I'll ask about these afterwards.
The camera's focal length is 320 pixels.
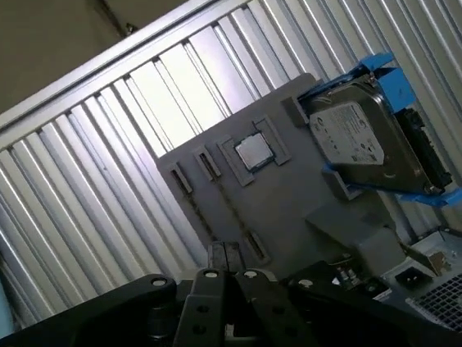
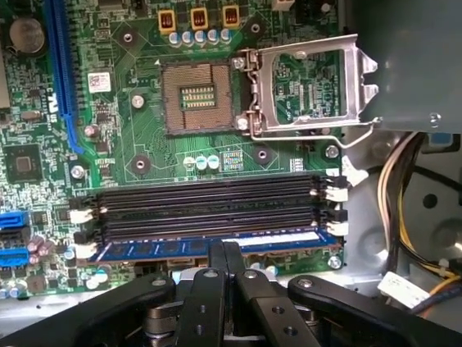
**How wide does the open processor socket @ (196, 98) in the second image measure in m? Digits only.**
0.040

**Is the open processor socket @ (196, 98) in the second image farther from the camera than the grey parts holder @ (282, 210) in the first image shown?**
nope

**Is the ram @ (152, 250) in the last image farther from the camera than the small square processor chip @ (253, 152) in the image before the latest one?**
nope

